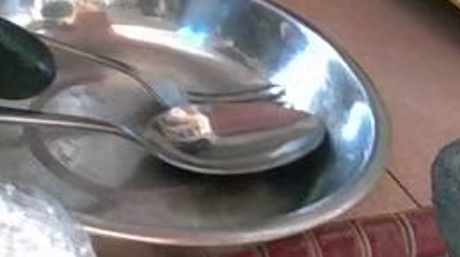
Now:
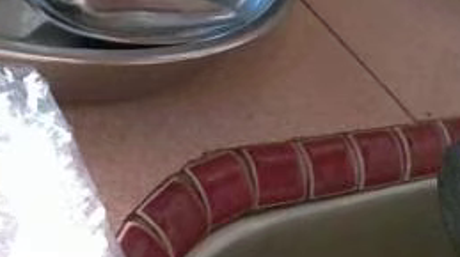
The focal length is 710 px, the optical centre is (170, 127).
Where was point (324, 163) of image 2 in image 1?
[333, 250]
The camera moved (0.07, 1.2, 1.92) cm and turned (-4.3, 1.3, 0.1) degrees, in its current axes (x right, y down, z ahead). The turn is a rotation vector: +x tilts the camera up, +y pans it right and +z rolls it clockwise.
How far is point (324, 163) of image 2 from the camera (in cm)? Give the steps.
Same point in image 1: (333, 250)
Lens distortion: small
With the camera's turn undone = (333, 250) rotated by (4.3, -1.3, -0.1) degrees = (315, 195)
Parallax in y = 195 − 163 = 32 px
Pixels from centre = 195 − 127 = 68 px
Depth = (focal length × move down − pixels from centre × move ahead) ÷ parallax = (710 × 1.2 − 68 × 1.92) ÷ 32 = (852 − 130.56) ÷ 32 = 721.44 ÷ 32 = 22.5 cm
